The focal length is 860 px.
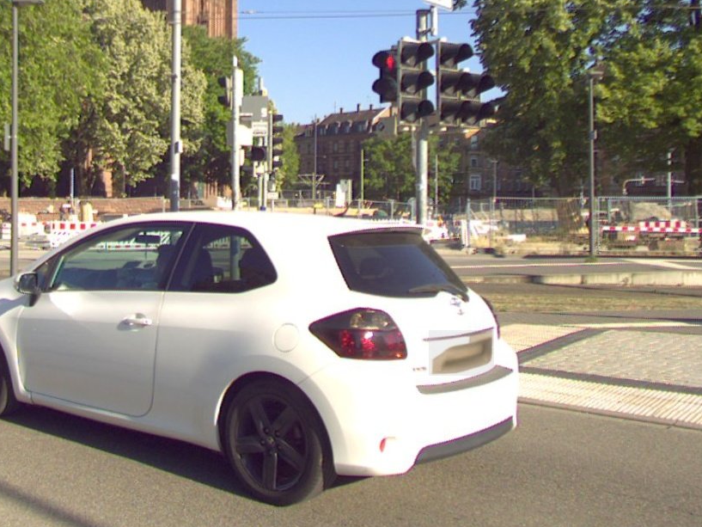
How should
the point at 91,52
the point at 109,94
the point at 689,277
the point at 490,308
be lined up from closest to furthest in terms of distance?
1. the point at 490,308
2. the point at 689,277
3. the point at 91,52
4. the point at 109,94

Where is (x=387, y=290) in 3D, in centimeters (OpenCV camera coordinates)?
(15, 12, 423)

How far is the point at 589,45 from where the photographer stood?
45.9 metres

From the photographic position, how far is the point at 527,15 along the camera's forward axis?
48679 mm

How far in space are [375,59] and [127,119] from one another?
50.0 metres

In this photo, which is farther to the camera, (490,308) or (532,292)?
(532,292)

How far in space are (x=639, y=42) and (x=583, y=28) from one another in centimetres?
492

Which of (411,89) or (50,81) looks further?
(50,81)

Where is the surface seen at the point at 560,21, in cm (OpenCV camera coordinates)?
(949, -1105, 4243)

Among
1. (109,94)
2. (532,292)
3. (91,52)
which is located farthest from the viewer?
(109,94)

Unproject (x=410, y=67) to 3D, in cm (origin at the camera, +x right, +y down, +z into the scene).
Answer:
(54, -184, 852)

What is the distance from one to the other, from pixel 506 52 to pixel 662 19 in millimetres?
11626

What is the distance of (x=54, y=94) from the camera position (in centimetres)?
4328

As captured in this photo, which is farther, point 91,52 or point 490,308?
point 91,52

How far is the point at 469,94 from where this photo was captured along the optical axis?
8888 mm

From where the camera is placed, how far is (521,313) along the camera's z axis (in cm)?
441

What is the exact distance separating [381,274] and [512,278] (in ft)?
2.36

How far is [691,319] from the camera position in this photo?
12.2 metres

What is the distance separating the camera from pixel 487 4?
45.7 metres

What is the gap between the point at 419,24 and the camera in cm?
878

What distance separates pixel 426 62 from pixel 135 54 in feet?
145

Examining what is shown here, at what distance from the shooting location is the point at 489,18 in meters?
47.9

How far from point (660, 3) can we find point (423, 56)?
4427 centimetres
